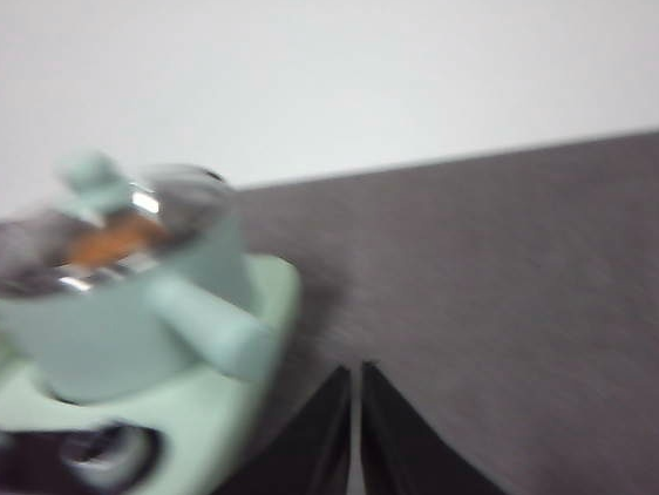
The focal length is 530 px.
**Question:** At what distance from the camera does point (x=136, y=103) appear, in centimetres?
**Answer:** Approximately 75.5 centimetres.

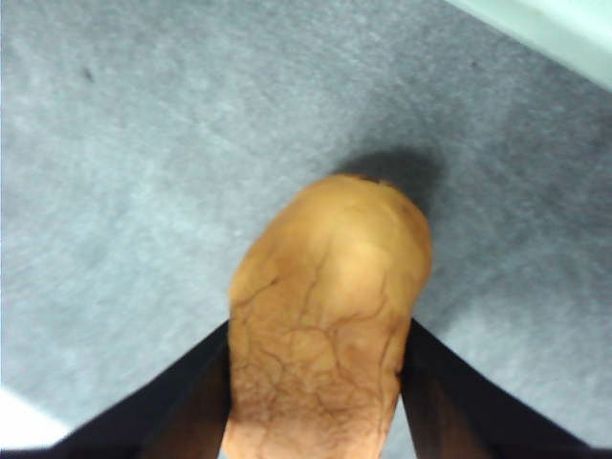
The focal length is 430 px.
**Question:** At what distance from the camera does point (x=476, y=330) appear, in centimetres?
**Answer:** Approximately 13.8 centimetres.

